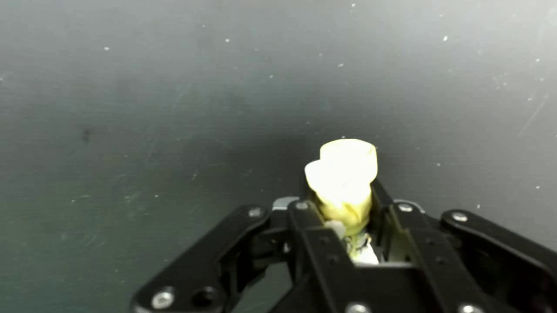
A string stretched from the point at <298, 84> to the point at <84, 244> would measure 176 mm.
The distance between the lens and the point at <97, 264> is 220 mm.
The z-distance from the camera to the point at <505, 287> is 105 mm.
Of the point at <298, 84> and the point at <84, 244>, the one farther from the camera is the point at <84, 244>.
